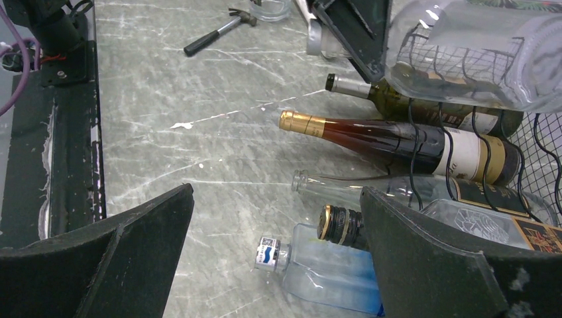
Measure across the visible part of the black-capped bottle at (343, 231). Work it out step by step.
Actual span ~ 2.7 cm
Endpoints: (341, 244), (349, 209)
Span in pixels = sqrt((349 - 341)**2 + (244 - 209)**2) = 36 px
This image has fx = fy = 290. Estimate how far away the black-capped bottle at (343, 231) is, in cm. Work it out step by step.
Depth = focal length * actual span / span in pixels = 290 * 2.7 / 36 = 21.8 cm
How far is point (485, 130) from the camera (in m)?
0.421
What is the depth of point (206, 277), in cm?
34.5
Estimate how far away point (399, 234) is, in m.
0.096
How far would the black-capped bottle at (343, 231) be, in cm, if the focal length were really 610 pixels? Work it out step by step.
Depth = focal length * actual span / span in pixels = 610 * 2.7 / 36 = 45.8 cm
